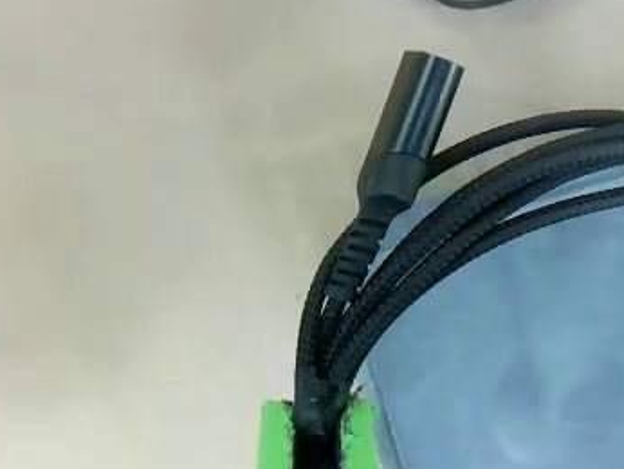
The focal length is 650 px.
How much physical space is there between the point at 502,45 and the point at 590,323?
16.9 cm

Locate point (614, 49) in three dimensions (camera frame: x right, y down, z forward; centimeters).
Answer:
(17.0, -10.6, 33.3)

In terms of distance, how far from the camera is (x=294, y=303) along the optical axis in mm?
355

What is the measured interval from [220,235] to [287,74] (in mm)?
91

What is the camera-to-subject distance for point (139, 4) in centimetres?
31.9

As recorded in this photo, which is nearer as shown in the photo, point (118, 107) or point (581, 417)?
point (118, 107)

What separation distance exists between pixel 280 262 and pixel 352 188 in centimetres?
5.5

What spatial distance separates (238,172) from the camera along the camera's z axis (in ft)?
1.113

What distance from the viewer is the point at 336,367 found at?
0.448 feet

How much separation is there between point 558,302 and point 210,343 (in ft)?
0.656

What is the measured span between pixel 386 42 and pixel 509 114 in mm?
77

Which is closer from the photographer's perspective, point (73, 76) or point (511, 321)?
point (73, 76)

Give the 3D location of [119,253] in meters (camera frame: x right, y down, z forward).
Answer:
(-0.105, 0.010, 0.345)

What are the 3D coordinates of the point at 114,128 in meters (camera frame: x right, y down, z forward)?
(-0.104, -0.056, 0.332)

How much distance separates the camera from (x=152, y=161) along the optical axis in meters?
0.336

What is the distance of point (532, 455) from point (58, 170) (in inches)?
12.91

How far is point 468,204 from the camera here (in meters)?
0.129

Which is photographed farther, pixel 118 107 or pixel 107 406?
pixel 107 406

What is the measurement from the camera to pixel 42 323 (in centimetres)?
35.2

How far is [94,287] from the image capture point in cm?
34.8

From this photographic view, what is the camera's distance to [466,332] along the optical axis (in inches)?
14.10
